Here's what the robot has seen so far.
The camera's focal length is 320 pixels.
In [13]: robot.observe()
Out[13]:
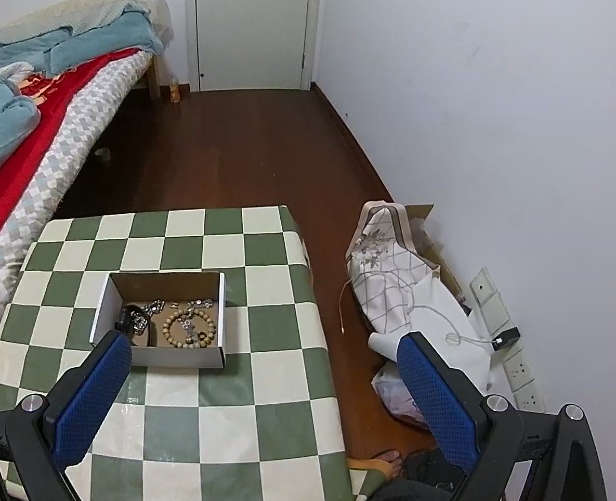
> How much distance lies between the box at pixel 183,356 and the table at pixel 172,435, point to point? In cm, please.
11.2 cm
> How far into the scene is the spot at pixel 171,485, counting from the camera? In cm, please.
29.4 cm
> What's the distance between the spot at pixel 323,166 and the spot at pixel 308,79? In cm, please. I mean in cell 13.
111.1 cm
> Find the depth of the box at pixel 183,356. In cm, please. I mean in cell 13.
37.8 cm
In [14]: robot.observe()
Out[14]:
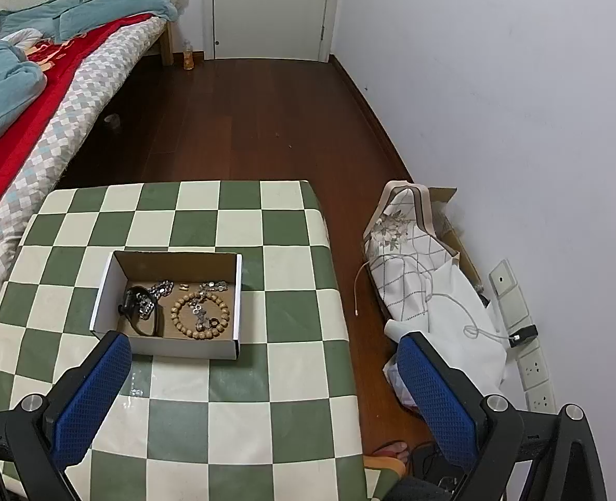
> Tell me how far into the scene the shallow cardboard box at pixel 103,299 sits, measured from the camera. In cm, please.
33.9 cm
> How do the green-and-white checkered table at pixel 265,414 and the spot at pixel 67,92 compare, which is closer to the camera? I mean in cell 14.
the green-and-white checkered table at pixel 265,414
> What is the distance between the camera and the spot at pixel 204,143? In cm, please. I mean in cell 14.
134.9 cm
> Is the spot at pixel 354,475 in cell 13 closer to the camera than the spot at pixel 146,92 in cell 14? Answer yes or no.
yes
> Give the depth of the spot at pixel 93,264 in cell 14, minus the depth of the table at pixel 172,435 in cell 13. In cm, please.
8.9 cm
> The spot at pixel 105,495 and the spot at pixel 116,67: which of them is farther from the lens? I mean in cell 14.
the spot at pixel 116,67
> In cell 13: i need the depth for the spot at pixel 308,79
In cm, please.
226.0 cm
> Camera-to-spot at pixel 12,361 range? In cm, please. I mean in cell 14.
30.0 cm
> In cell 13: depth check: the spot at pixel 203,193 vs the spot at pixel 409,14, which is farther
the spot at pixel 203,193
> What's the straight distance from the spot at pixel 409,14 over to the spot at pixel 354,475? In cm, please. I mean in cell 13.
138.6 cm
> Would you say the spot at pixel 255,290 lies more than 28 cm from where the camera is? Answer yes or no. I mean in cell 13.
yes
